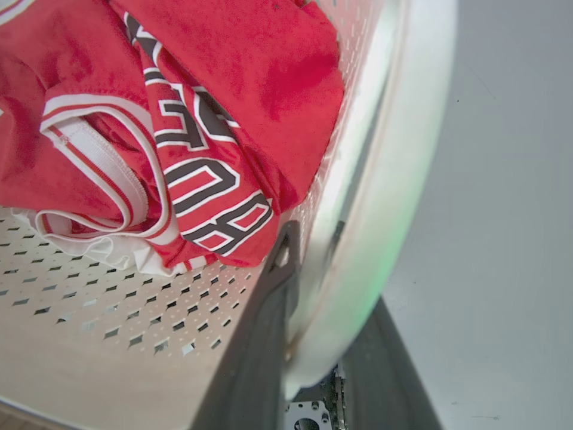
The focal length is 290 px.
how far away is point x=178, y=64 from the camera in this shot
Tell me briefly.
156mm or so.
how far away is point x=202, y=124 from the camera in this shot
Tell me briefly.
158mm or so.
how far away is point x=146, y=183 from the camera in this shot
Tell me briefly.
187mm or so.
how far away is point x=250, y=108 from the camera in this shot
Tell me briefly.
159mm or so.
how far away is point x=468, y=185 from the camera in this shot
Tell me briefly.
311mm or so.
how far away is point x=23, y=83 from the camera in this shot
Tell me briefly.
180mm or so.
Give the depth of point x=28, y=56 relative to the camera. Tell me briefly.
172mm, roughly.
